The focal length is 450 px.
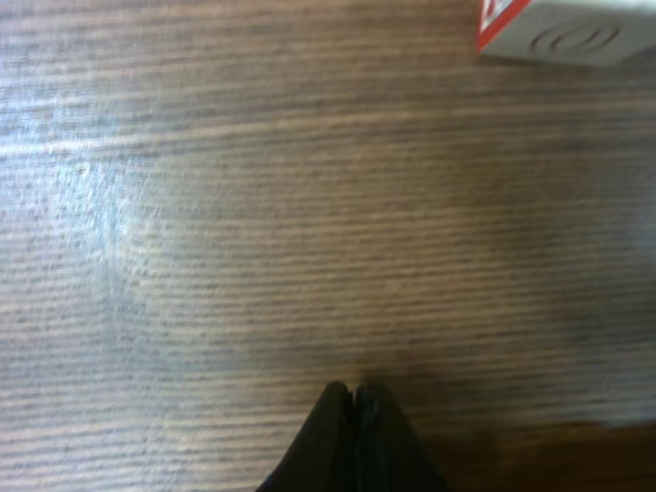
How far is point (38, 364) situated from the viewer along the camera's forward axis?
0.347 ft

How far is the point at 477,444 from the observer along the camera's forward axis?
108 millimetres

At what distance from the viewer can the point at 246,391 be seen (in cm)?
10.7

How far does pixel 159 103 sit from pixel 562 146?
0.300 ft

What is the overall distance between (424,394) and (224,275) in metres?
0.056

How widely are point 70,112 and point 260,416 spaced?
0.263ft

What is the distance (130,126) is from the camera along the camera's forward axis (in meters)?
0.099

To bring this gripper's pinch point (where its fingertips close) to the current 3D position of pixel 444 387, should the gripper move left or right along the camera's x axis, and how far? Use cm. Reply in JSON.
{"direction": "right", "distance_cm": 2.3}

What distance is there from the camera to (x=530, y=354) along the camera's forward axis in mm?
106

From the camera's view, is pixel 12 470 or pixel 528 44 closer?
pixel 528 44

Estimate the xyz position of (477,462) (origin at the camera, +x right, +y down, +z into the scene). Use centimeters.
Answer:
(3.8, 5.5, 10.9)

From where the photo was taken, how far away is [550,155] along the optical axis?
100 millimetres

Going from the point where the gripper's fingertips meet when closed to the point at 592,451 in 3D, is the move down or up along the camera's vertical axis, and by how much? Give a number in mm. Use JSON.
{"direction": "down", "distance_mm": 19}

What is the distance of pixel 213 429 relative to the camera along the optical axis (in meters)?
0.108

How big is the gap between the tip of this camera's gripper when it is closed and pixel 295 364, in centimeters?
1.8

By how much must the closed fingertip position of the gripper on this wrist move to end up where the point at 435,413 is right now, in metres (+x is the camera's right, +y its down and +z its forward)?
(0.020, 0.007, 0.012)

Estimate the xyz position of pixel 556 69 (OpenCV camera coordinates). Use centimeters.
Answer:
(5.3, -4.1, 9.8)

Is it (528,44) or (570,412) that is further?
(570,412)

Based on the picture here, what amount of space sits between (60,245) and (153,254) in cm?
2.0

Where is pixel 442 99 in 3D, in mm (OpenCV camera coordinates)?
(26, -33, 99)

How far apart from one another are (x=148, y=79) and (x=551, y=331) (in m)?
0.110

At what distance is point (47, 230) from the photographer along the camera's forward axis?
10.2 cm

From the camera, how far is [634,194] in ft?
0.331

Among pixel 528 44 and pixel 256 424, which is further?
pixel 256 424
